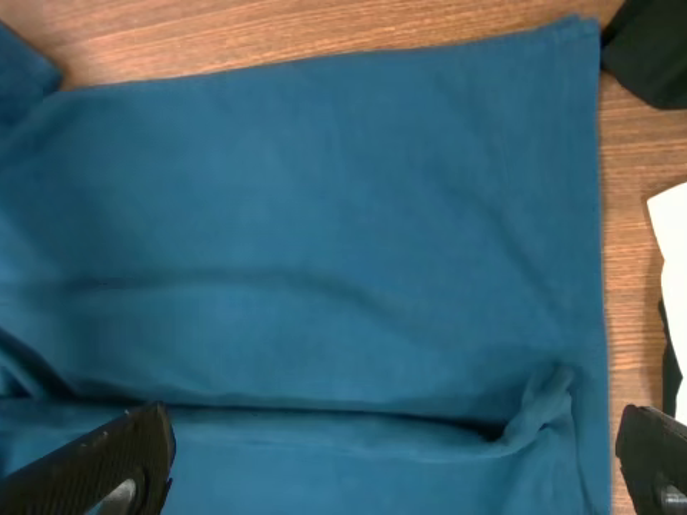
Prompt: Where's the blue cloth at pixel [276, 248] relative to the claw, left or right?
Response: left

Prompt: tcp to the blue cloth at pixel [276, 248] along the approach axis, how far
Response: roughly 23.9 centimeters

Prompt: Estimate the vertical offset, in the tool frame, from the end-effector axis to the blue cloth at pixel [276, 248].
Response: 6.4 centimeters down

